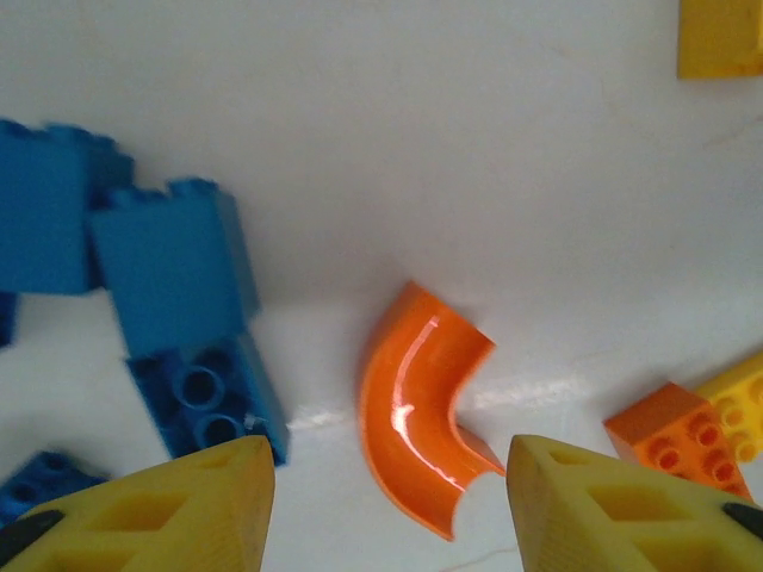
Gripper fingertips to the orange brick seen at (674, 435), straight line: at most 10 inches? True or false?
True
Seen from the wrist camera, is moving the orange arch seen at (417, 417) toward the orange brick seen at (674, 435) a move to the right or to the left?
right
